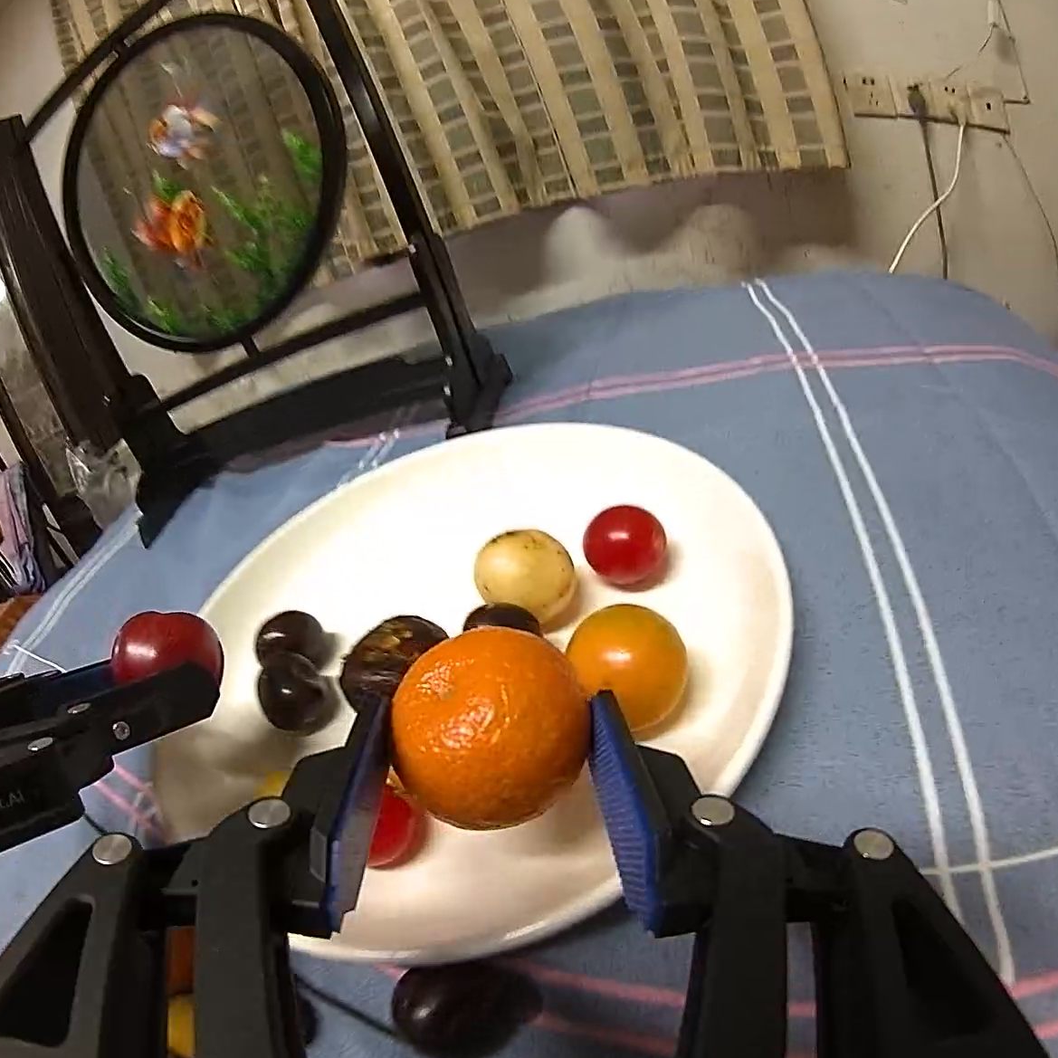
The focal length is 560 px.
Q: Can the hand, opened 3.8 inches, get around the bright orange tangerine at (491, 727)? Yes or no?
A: yes
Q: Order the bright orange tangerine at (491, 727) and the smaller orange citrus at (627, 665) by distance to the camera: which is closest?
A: the bright orange tangerine
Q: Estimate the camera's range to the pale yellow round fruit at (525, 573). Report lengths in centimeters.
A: 19.4 centimeters
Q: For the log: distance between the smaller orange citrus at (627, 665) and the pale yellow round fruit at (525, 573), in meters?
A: 0.058 meters
